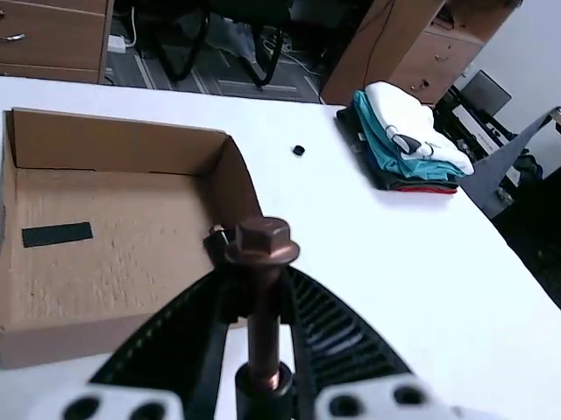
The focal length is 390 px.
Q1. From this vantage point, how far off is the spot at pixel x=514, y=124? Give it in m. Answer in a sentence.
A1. In camera coordinates, the spot at pixel x=514, y=124 has a depth of 2.51 meters.

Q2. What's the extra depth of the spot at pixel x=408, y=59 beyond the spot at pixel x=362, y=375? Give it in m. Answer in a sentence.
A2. Behind the spot at pixel x=362, y=375, at a greater camera distance, sits the spot at pixel x=408, y=59, by 1.91 meters.

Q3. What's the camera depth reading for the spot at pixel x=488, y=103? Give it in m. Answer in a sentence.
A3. The z-distance from the camera to the spot at pixel x=488, y=103 is 2.63 meters.

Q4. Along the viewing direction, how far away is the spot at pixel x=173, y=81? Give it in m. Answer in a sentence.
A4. The distance from the camera to the spot at pixel x=173, y=81 comes out to 1.90 meters.

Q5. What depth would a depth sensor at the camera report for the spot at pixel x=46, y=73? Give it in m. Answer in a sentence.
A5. The spot at pixel x=46, y=73 sits 1.38 meters from the camera.

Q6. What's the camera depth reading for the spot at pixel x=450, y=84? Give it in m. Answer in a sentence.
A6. Relative to the camera, the spot at pixel x=450, y=84 sits at a depth of 2.29 meters.

